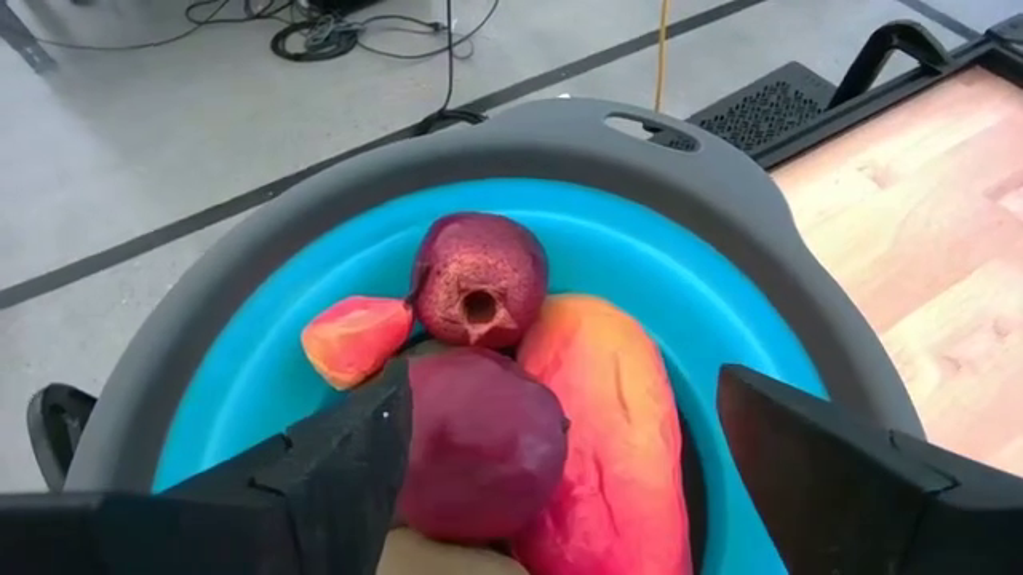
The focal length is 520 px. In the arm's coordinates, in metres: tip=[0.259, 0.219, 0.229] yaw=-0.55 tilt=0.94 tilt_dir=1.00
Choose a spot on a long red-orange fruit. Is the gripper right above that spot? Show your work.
Long red-orange fruit: at (605, 417)
Spot straight below the gripper: (556, 412)
Gap right in the picture ~ 0.016 m
Gap up in the picture ~ 0.008 m
Picture right, in the arm's axes = (cos(yaw), sin(yaw)) = (cos(-0.55), sin(-0.55)) = (0.853, -0.523)
Picture up, in the arm's axes = (-sin(yaw), cos(yaw)) = (0.523, 0.853)
Move = gap right * picture right + gap up * picture up = 0.016 * (0.853, -0.523) + 0.008 * (0.523, 0.853) = (0.018, -0.002) m
New position = tip + move = (0.259, 0.219) + (0.018, -0.002) = (0.277, 0.217) m
Length of the move = sqrt(0.018**2 + (-0.002)**2) = 0.018 m
Lined up (within 0.02 m)? 0.018 < 0.02, so yes
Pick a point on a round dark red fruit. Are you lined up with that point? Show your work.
Round dark red fruit: at (478, 448)
Spot straight below the gripper: (556, 412)
Gap right in the picture ~ -0.018 m
Gap up in the picture ~ -0.009 m
Picture right, in the arm's axes = (cos(yaw), sin(yaw)) = (cos(-0.55), sin(-0.55)) = (0.853, -0.523)
Picture up, in the arm's axes = (-sin(yaw), cos(yaw)) = (0.523, 0.853)
Move = gap right * picture right + gap up * picture up = -0.018 * (0.853, -0.523) + (-0.009) * (0.523, 0.853) = (-0.020, 0.002) m
New position = tip + move = (0.259, 0.219) + (-0.020, 0.002) = (0.239, 0.221) m
Length of the move = sqrt((-0.020)**2 + 0.002**2) = 0.02010 m
Lined up (within 0.02 m)? 0.02010 >= 0.02, so no
